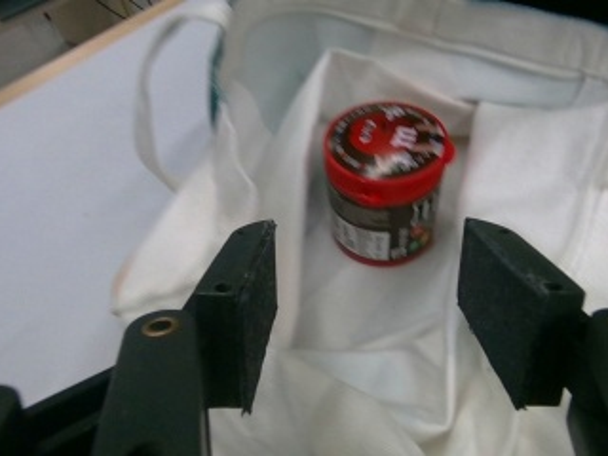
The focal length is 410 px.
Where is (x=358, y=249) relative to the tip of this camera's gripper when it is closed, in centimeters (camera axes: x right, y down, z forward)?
(1.6, 0.5, 12.5)

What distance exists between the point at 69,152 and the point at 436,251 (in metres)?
0.309

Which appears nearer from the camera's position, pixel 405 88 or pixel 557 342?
pixel 557 342

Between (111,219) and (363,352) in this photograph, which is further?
(111,219)

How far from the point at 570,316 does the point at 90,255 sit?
28.7cm

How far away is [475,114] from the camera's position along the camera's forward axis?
0.251 m

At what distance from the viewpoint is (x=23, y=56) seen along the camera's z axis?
5.761ft

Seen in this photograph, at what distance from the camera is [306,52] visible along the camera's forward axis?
0.901ft

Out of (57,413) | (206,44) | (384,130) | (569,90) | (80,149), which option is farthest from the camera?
(206,44)

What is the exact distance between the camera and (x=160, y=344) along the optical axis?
0.064 metres

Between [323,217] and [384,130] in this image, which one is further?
[323,217]

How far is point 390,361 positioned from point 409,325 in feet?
0.084

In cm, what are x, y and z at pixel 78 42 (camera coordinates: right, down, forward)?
(-92.8, -76.7, 174.9)

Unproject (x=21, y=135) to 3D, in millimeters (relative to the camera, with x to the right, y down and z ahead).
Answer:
(-252, -83, 382)

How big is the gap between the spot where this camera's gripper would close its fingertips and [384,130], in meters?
0.114

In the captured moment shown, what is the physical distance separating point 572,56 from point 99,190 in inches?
13.15

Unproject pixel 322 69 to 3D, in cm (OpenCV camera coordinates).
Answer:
(1.2, -9.9, 25.8)

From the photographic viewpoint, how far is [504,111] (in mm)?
243

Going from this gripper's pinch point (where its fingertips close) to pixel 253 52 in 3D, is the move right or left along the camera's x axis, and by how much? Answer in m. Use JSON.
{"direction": "left", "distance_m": 0.047}

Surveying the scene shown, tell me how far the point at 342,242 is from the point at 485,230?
0.155 meters

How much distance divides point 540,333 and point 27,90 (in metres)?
0.551

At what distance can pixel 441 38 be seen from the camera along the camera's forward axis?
9.90 inches

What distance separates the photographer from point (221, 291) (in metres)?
0.076

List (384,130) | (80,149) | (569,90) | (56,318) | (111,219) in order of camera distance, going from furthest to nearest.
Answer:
1. (80,149)
2. (111,219)
3. (56,318)
4. (569,90)
5. (384,130)

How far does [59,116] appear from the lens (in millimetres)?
394

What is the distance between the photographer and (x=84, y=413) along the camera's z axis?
67mm

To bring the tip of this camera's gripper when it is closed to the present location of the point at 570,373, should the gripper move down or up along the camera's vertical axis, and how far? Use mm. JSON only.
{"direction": "down", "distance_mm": 18}
